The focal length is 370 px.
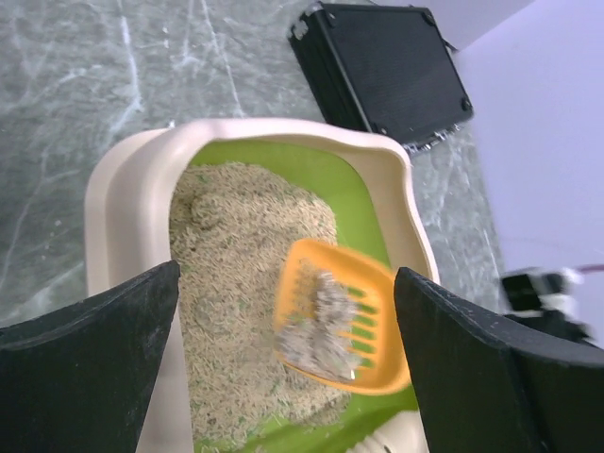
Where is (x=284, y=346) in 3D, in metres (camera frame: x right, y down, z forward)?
(-0.011, 0.081, 0.252)

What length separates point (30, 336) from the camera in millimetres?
76

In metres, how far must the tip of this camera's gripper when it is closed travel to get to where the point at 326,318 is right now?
0.136

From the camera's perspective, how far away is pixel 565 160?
646 millimetres

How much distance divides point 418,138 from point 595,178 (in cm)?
34.6

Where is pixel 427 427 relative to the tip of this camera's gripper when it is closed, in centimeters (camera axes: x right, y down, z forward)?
(4.4, 4.1, -4.1)

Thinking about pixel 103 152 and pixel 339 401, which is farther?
pixel 339 401

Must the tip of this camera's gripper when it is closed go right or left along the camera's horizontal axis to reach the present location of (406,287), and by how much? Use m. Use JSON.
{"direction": "right", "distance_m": 0.043}

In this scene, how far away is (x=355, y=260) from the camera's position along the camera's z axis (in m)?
0.304

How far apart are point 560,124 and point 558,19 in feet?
0.617

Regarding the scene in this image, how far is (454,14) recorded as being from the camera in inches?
28.00

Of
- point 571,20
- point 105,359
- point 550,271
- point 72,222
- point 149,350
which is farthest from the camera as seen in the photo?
point 571,20

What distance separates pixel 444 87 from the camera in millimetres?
593

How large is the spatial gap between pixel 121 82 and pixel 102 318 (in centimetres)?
33.0

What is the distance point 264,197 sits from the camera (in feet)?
1.251

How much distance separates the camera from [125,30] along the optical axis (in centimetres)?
36.6

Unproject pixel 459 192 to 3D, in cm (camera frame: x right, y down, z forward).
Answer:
(28.4, -6.6, 65.9)

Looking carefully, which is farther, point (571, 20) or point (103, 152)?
point (571, 20)

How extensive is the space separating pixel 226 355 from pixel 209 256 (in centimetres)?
9.2

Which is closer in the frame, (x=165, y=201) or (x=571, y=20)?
(x=165, y=201)

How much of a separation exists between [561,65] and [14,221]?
82.8 cm

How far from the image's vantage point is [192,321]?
1.050ft

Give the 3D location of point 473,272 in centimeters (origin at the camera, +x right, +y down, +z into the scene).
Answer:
(29.4, 7.4, 62.6)

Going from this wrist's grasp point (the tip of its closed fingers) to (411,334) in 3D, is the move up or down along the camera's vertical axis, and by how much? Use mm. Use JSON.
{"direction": "down", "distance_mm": 18}

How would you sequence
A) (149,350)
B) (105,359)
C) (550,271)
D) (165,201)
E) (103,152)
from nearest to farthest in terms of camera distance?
(105,359) → (149,350) → (165,201) → (103,152) → (550,271)

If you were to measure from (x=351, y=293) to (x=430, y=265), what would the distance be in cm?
8.0

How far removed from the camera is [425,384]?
0.111 metres
